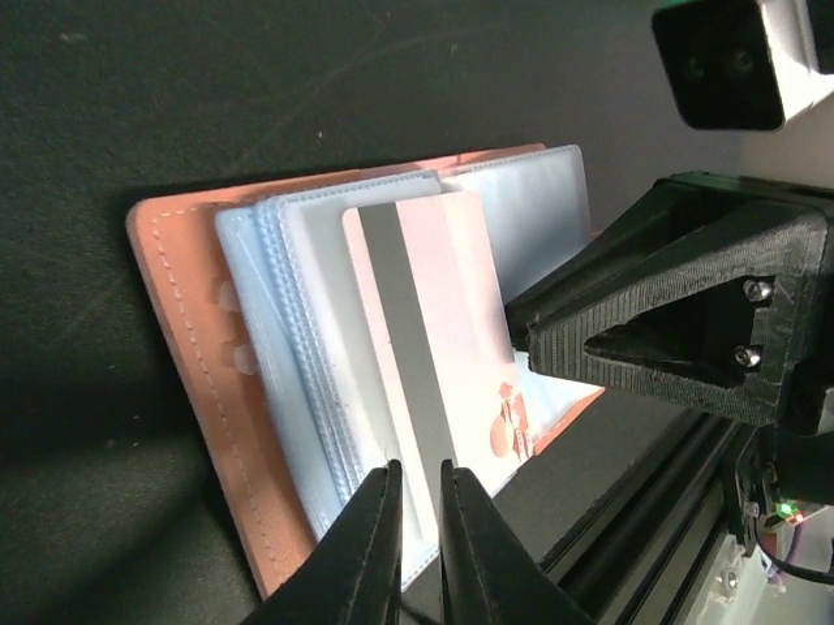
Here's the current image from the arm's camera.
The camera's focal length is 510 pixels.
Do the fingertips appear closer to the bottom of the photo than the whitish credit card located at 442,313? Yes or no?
yes
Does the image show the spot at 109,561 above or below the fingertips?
below
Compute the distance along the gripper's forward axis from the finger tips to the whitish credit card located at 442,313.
2.0in
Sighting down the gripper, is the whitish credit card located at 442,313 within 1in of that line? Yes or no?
yes
